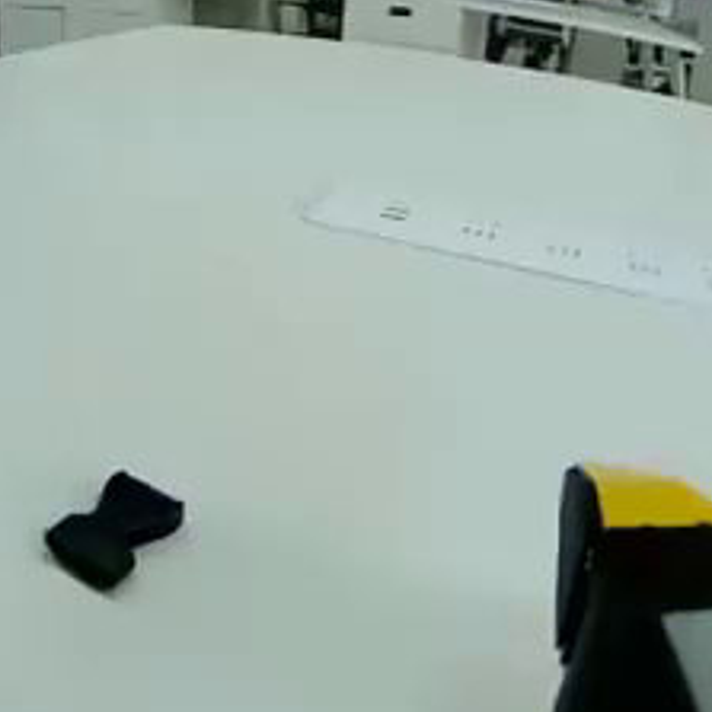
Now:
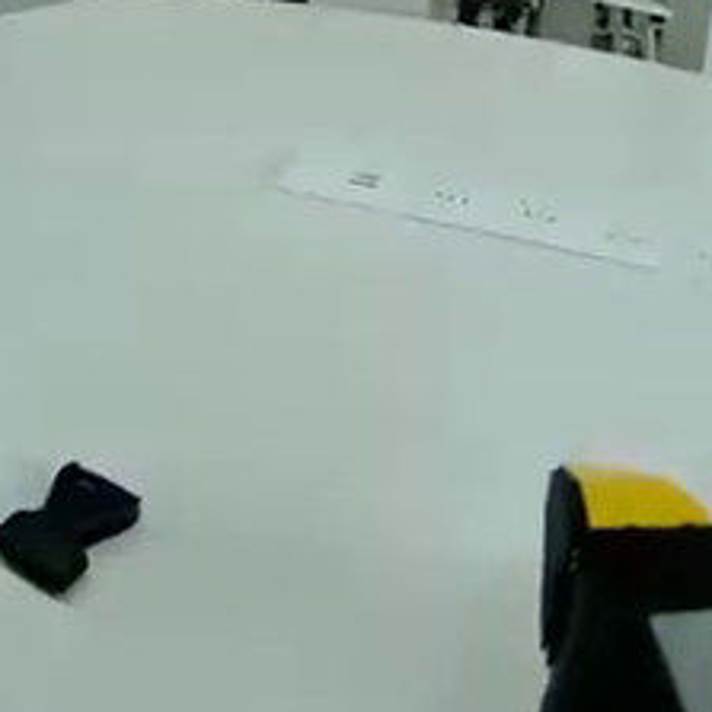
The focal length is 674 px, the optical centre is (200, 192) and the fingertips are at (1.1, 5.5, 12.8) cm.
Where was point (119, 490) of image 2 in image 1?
[163, 496]
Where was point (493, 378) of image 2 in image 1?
[514, 400]
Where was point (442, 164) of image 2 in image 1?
[471, 198]
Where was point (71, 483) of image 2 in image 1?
[120, 489]
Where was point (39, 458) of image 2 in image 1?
[87, 470]
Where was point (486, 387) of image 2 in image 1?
[508, 409]
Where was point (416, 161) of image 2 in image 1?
[446, 195]
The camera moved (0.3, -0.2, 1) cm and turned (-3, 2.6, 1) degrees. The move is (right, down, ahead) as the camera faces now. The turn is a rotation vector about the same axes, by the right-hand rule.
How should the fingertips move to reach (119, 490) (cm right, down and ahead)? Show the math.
In image 1: (163, 496)
Lens distortion: too large to triangulate
Depth ≈ 13.4 cm
Right of the camera ≈ -1.7 cm
Down from the camera ≈ 6.4 cm
Offset = (right, down, depth) - fingertips = (-1.7, 6.4, 13.4) - (1.1, 5.5, 12.8) = (-2.8, 0.9, 0.6) cm
If I closed now, would that point be between the fingertips? maybe
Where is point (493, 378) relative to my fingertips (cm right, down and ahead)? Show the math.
In image 1: (514, 400)
Lens distortion: too large to triangulate
Depth ≈ 18.0 cm
Right of the camera ≈ 8.6 cm
Down from the camera ≈ 5.5 cm
Offset = (right, down, depth) - fingertips = (8.6, 5.5, 18.0) - (1.1, 5.5, 12.8) = (7.5, 0.0, 5.2) cm
If I closed now, would that point be between the fingertips? no
